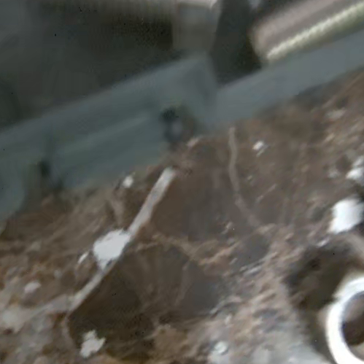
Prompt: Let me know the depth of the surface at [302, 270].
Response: approximately 13.0 cm

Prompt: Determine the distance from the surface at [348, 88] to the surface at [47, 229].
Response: approximately 8.8 cm

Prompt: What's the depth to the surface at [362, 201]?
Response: approximately 13.3 cm

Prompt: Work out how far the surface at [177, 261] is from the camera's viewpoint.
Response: approximately 12.7 cm

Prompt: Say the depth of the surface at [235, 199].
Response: approximately 13.0 cm

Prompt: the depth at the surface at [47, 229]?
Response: approximately 12.5 cm

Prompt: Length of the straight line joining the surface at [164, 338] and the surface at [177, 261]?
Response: approximately 1.9 cm

